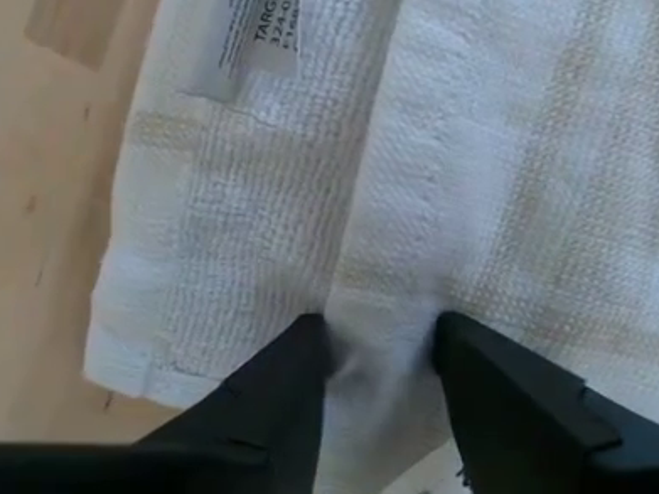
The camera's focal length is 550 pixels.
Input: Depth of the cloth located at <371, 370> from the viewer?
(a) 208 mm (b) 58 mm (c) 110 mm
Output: c
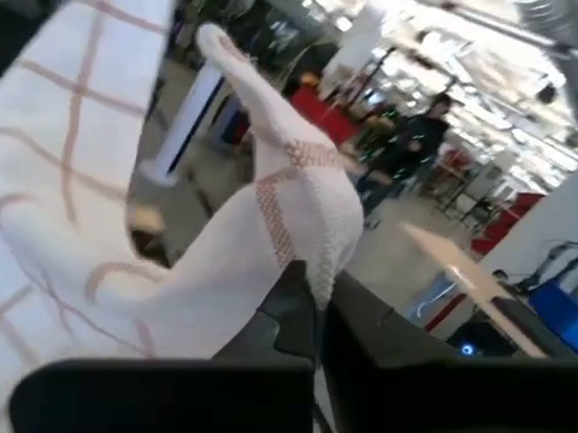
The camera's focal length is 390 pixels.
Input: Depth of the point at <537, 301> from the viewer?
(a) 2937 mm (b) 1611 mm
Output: a
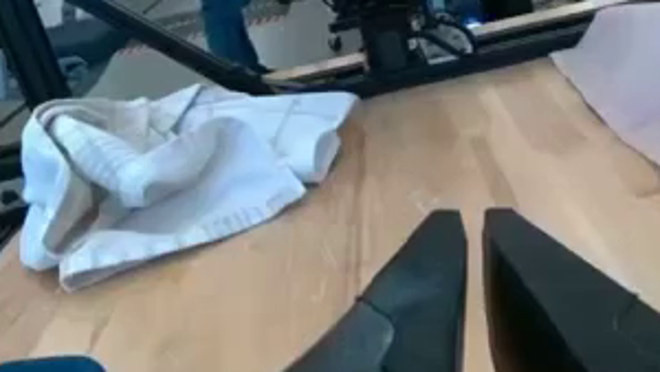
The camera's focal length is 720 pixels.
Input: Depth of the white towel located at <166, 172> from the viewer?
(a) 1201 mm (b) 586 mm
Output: b
